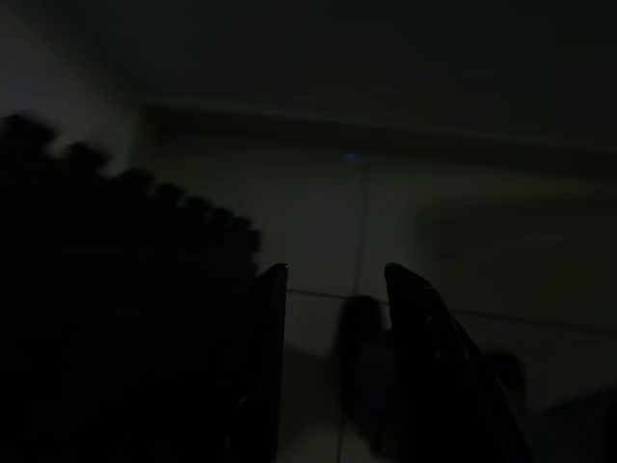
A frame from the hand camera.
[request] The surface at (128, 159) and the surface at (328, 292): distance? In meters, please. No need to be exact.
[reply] 0.41 m
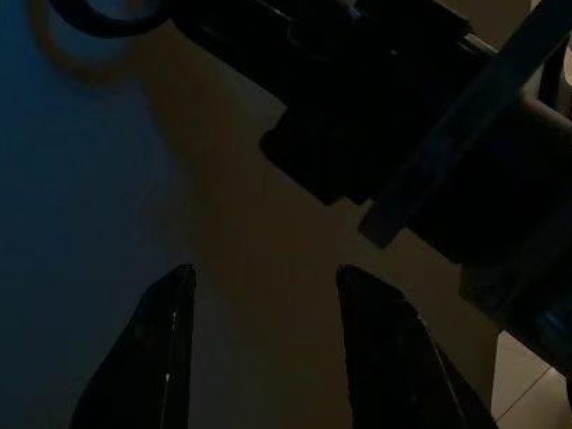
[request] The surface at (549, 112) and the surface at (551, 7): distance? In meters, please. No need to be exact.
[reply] 0.03 m
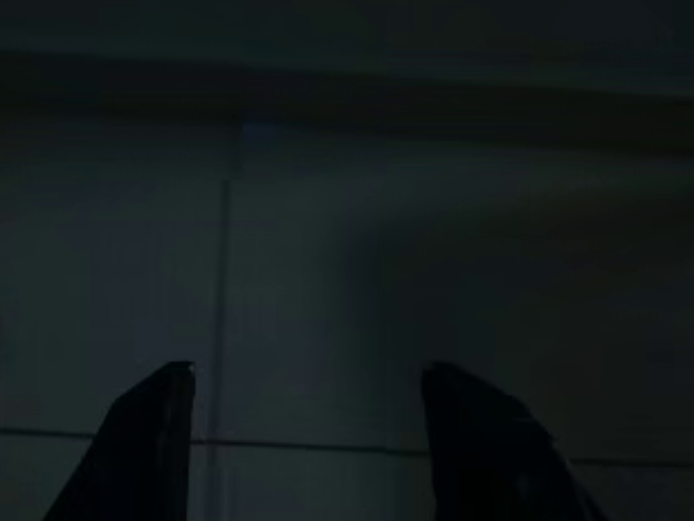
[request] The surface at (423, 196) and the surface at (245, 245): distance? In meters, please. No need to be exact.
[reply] 0.17 m
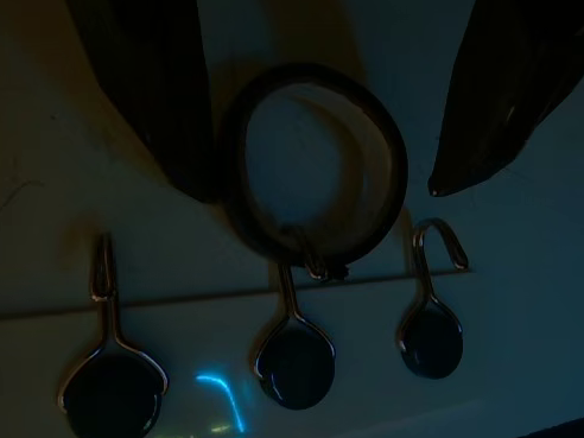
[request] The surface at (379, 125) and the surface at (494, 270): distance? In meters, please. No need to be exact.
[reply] 0.05 m
